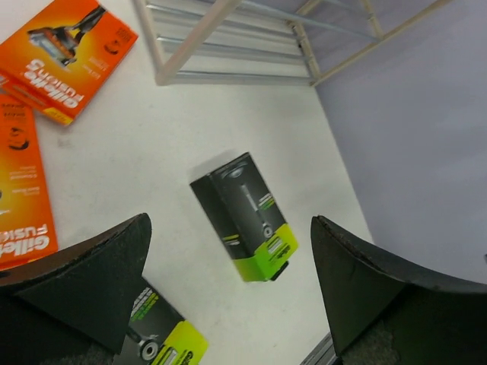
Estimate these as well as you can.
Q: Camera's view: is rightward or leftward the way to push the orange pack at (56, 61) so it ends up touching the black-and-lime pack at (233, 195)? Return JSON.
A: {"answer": "rightward"}
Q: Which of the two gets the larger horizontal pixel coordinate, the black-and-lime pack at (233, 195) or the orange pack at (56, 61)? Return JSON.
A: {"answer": "the black-and-lime pack"}
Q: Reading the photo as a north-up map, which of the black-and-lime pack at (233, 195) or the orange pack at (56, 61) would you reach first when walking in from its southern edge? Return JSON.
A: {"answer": "the black-and-lime pack"}
